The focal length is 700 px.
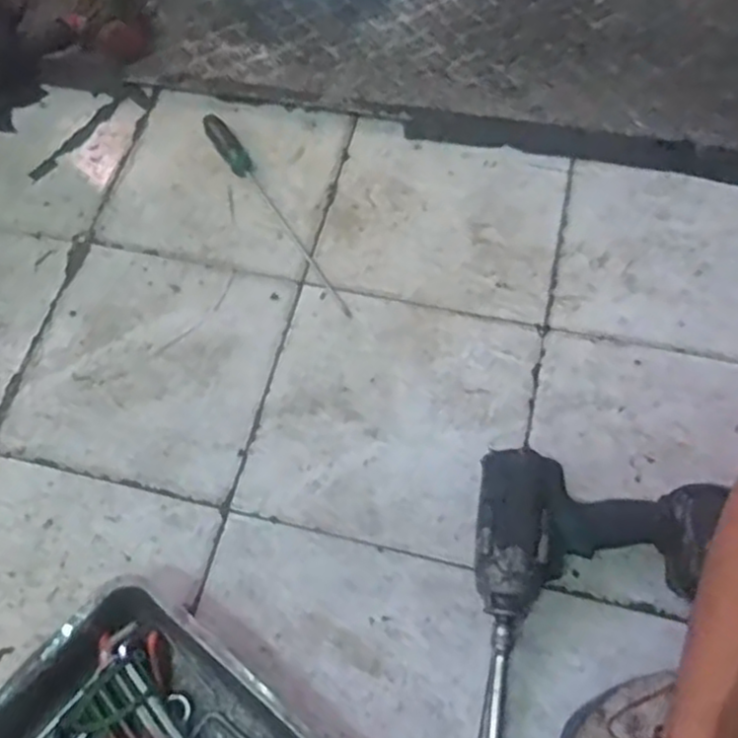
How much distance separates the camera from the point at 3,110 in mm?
1046

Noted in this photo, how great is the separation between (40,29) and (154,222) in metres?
0.41

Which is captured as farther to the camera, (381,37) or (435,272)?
(381,37)

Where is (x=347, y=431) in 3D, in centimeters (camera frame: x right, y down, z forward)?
(-2.4, 7.1, 79.4)

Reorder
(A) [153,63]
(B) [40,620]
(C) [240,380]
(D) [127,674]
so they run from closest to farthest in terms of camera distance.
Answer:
1. (D) [127,674]
2. (B) [40,620]
3. (C) [240,380]
4. (A) [153,63]

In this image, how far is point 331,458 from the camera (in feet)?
2.55

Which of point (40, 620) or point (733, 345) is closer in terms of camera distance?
point (40, 620)

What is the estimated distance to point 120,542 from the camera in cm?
74.5

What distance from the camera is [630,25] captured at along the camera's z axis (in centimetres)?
107.4

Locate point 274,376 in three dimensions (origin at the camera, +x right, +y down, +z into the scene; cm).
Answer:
(-11.2, 0.9, 83.1)

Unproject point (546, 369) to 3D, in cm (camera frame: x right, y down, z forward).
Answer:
(20.5, 0.1, 82.6)

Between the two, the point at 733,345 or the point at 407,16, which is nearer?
the point at 733,345

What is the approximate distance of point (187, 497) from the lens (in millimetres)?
763

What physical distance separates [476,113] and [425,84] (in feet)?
0.31

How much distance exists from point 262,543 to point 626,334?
1.594ft

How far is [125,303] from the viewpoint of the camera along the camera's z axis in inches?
34.81

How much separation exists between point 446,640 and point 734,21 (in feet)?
3.21

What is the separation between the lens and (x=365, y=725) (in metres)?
0.66

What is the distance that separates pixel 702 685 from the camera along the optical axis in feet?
1.47

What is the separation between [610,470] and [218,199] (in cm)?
60.5

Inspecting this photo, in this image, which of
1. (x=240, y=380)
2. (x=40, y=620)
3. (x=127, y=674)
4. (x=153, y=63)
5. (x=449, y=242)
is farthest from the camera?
(x=153, y=63)

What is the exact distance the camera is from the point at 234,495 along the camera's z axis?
0.77 meters

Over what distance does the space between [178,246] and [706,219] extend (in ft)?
2.23
